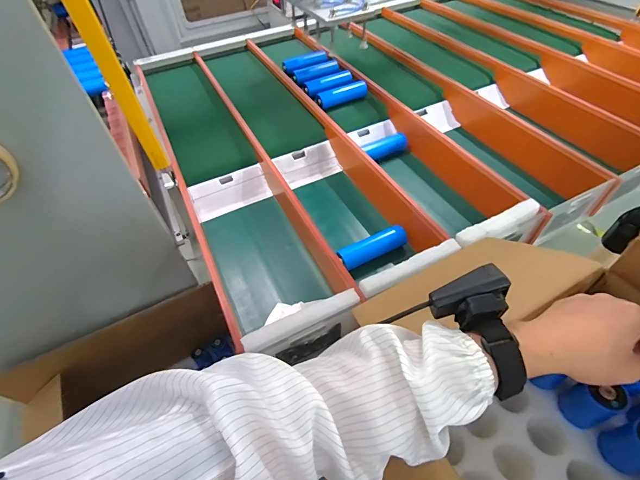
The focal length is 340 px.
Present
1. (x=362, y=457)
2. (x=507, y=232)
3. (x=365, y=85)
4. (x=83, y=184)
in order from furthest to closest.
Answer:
(x=365, y=85) → (x=507, y=232) → (x=83, y=184) → (x=362, y=457)

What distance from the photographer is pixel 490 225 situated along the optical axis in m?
0.53

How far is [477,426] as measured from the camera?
38.6 cm

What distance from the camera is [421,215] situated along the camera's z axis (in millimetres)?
660

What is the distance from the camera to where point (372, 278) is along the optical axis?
47.6 centimetres

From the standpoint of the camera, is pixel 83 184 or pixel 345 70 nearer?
pixel 83 184

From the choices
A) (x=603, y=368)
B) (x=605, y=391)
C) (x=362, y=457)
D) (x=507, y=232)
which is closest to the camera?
(x=362, y=457)

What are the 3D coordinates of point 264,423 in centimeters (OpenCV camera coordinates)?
(-3.7, 12.3, 22.6)

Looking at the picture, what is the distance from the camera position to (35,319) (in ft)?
1.93

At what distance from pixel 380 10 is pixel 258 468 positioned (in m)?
1.44

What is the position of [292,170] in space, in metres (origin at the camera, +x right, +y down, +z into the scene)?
(-0.065, -0.161, 0.785)

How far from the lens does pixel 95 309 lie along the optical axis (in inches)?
24.91

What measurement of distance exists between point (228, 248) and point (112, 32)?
3.751 feet

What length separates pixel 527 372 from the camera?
0.28 metres

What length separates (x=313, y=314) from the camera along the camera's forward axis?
0.45 m

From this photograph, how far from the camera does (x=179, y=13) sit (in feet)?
4.30

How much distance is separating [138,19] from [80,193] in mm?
1119

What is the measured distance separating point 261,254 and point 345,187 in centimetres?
26.9

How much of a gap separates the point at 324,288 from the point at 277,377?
333 mm

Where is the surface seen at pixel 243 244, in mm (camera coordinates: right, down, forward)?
(-151, 9, 664)

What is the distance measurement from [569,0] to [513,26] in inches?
14.70

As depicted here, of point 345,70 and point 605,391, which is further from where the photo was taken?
point 345,70

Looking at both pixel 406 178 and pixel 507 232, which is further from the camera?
pixel 406 178
